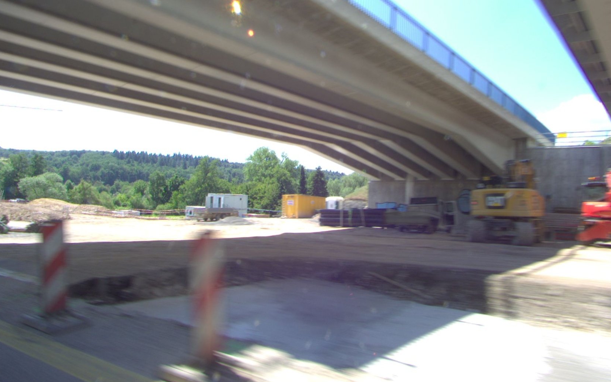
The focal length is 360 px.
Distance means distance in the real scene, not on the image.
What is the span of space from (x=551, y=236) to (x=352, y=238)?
11663mm

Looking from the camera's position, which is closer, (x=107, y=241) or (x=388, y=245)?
(x=107, y=241)

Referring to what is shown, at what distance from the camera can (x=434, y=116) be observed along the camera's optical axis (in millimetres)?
17827

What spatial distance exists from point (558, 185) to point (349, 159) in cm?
1441

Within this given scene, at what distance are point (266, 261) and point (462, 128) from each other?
14925mm

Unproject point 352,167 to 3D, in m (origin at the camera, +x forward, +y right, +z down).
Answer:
(28.37, 3.66, -1.74)

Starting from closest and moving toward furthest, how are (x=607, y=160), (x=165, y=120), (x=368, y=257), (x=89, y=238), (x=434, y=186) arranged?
1. (x=368, y=257)
2. (x=89, y=238)
3. (x=165, y=120)
4. (x=607, y=160)
5. (x=434, y=186)

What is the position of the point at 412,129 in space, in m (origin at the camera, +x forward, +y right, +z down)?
(20.46, 6.05, -3.34)

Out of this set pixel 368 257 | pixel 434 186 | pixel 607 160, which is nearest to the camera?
pixel 368 257

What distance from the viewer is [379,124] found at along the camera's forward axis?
17.6 metres

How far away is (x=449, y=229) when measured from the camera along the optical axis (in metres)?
24.3

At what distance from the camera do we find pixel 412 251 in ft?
45.6

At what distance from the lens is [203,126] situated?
19.6 m

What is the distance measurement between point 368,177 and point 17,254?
24686 millimetres

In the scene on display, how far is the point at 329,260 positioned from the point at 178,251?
4958 millimetres

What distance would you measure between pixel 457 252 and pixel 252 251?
26.3 feet

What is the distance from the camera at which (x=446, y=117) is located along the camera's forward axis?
18808mm

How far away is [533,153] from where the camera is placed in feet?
82.6

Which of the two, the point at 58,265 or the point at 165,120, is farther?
the point at 165,120

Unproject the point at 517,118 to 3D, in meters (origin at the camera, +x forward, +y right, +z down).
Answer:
(22.36, 13.18, -4.32)

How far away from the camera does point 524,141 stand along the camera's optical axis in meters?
25.5

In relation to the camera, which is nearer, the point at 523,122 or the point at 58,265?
the point at 58,265

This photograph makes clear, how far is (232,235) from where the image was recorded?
20.3 metres
